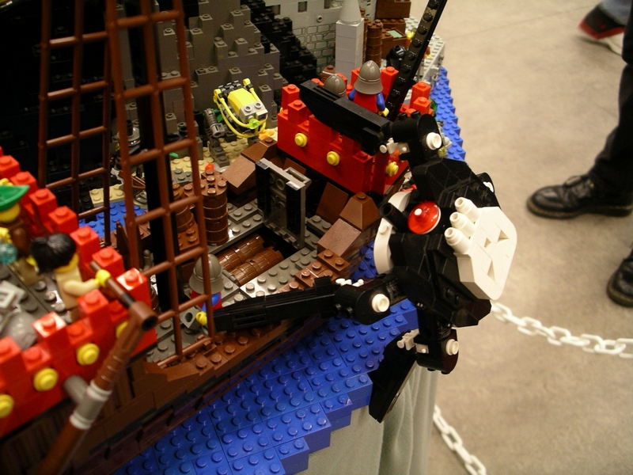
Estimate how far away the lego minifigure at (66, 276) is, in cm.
25.2
